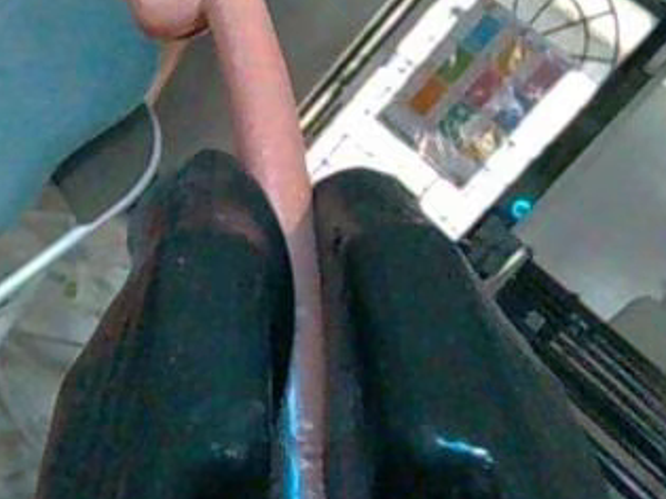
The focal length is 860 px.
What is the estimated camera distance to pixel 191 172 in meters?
0.085

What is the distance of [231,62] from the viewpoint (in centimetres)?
9.9

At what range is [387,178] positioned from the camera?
91 millimetres

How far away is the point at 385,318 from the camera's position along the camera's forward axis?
6.8 centimetres

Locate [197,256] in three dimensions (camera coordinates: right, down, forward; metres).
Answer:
(-0.011, 0.001, 0.069)

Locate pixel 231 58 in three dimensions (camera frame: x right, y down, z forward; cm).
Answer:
(-1.2, -2.3, 9.9)

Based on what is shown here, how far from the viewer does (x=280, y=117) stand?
3.71 inches

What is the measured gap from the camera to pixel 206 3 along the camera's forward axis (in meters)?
0.102

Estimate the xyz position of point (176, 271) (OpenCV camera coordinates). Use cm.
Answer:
(-1.3, 0.2, 6.8)

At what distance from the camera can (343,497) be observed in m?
0.070

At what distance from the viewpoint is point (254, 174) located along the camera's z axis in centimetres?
8.9

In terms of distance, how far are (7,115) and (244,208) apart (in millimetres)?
1059

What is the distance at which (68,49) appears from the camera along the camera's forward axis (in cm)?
108.2
